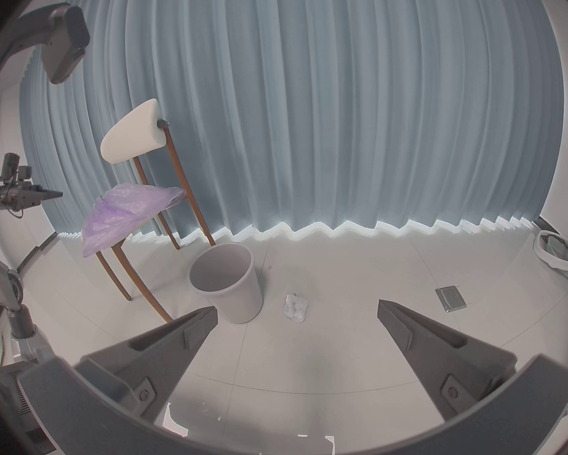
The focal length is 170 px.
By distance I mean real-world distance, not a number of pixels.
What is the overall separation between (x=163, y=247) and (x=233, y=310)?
0.746 metres

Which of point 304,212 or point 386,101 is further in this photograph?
point 304,212

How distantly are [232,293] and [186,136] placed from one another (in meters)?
0.797

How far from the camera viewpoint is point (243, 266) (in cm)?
65.4

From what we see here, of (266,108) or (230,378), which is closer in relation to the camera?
(230,378)

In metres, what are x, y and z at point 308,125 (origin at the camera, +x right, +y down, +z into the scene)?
(0.102, -0.450, 0.699)

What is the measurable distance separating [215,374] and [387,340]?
56.3cm

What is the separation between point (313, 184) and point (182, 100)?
2.604ft

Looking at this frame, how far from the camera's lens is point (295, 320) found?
1.897ft

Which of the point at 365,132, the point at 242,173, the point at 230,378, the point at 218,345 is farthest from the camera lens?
the point at 242,173

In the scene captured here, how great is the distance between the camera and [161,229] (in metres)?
1.076

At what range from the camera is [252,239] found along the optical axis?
0.991 metres

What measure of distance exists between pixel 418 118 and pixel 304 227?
0.814 m

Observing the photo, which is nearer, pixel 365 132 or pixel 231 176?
pixel 365 132

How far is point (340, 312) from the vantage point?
584mm

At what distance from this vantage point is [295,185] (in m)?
0.862

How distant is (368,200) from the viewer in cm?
85.0

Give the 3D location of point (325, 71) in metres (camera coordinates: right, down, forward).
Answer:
(0.155, -0.627, 0.539)

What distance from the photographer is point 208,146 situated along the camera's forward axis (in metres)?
0.767

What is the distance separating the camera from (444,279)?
1.954 feet

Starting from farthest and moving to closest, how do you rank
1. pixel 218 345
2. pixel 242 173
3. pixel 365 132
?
1. pixel 242 173
2. pixel 365 132
3. pixel 218 345

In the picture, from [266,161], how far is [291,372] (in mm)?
862

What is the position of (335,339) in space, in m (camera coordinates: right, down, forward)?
(0.164, 0.372, 0.502)
